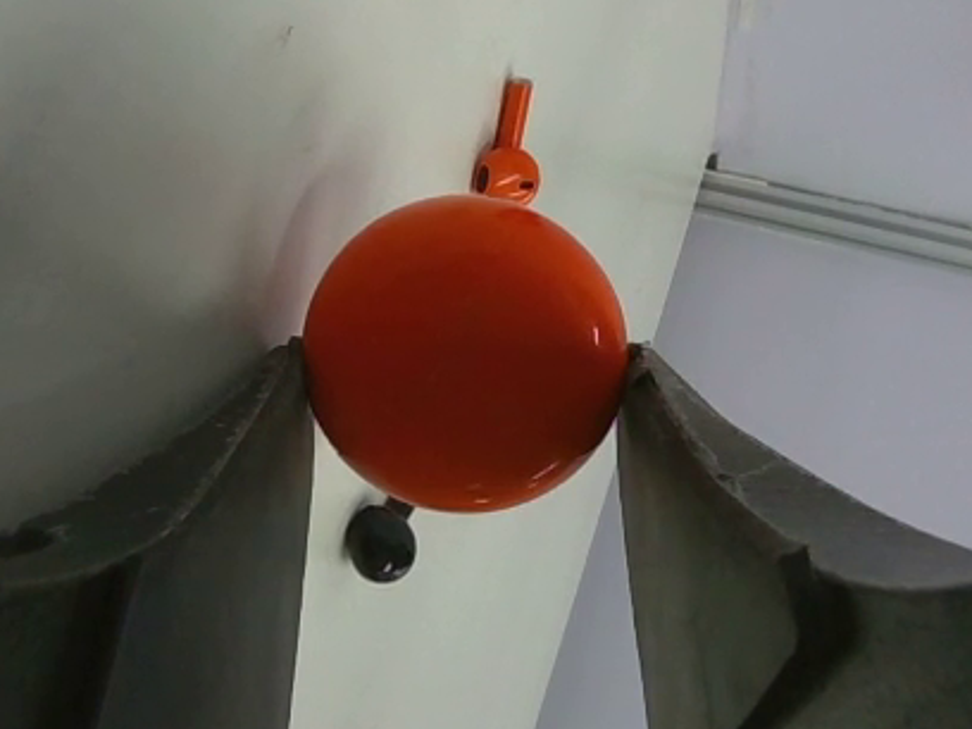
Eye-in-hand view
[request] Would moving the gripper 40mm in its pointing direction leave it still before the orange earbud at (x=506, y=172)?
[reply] Yep.
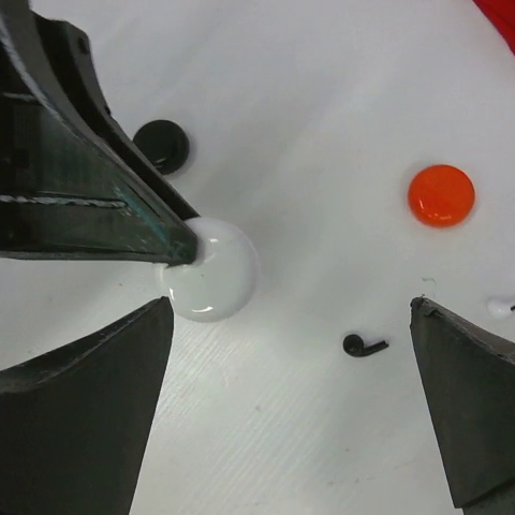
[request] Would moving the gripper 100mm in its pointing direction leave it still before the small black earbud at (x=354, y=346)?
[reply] Nope.
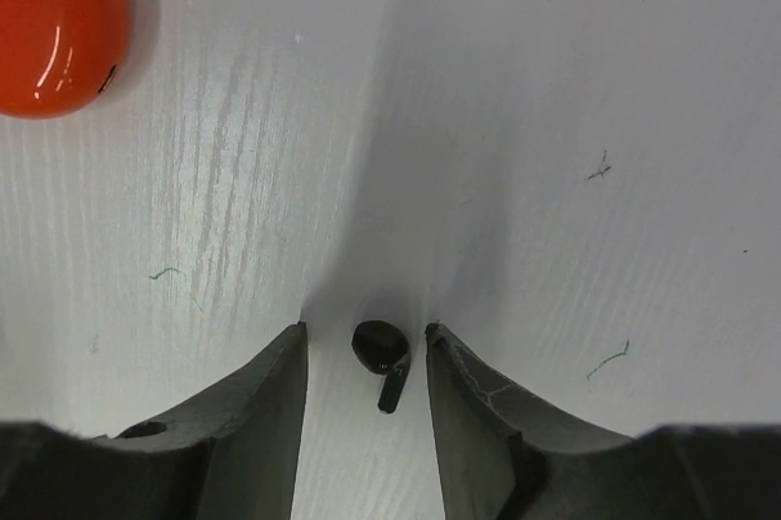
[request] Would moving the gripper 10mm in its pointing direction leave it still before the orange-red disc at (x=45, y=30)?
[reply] Yep.
